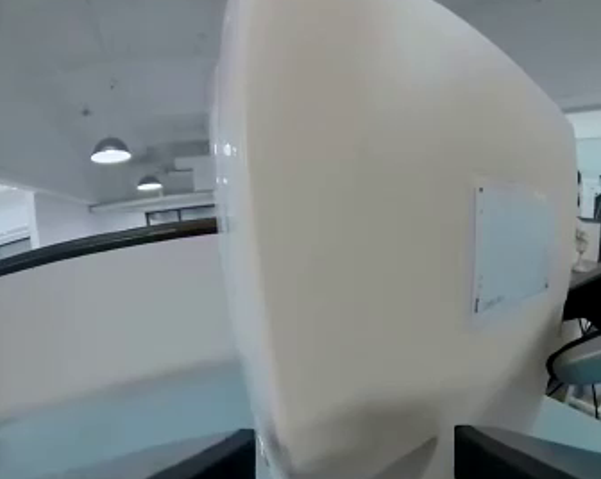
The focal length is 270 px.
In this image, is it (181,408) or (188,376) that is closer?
(181,408)

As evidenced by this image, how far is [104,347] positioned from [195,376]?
0.565 feet

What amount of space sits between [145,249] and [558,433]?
24.73 inches

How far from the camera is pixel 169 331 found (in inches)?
17.75

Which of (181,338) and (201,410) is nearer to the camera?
(201,410)

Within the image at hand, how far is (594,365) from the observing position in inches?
3.25

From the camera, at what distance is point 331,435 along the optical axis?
82 mm

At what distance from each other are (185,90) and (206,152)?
224.2cm

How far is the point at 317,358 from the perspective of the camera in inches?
3.26

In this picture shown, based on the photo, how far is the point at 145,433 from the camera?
0.932 ft

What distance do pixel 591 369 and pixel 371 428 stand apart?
13.5 cm

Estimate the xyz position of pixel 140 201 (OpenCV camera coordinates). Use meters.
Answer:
(-4.196, -1.113, 6.891)

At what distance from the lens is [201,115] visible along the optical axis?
523.5 cm

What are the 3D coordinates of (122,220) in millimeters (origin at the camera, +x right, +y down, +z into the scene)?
(-4789, -651, 6931)

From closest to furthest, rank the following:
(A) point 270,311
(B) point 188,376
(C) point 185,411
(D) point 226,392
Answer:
(A) point 270,311 → (C) point 185,411 → (D) point 226,392 → (B) point 188,376

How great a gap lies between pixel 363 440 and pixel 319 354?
4.5 cm

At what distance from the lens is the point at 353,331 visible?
0.088 metres

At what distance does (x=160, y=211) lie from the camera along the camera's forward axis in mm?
7412

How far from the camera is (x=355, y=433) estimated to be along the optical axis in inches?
3.32

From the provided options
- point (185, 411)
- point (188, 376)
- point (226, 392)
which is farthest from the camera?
point (188, 376)

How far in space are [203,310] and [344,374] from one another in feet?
1.441

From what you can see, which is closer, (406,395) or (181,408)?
(406,395)

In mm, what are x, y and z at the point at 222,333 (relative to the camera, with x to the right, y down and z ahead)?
(-151, 171, 485)
